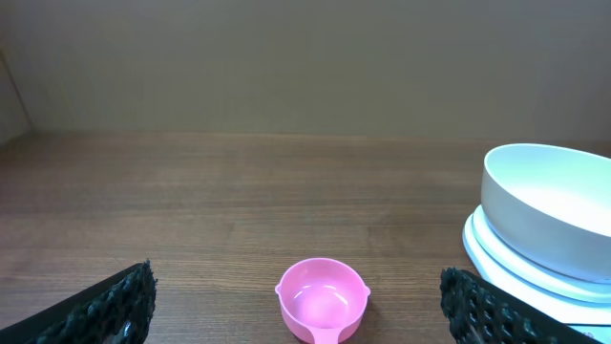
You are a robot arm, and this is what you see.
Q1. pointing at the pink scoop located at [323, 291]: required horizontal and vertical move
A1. Right by 1.7 centimeters, down by 15.5 centimeters

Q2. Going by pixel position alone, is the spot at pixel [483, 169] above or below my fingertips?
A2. Above

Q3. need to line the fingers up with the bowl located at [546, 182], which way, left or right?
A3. Right

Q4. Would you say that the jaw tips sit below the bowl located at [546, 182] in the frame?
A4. Yes

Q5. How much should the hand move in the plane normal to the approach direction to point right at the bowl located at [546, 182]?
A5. Right by 28.0 centimeters, down by 9.4 centimeters

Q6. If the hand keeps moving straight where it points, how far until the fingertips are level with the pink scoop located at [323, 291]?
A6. About 14.0 centimeters

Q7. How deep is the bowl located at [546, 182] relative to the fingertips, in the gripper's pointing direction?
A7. About 24.6 centimeters

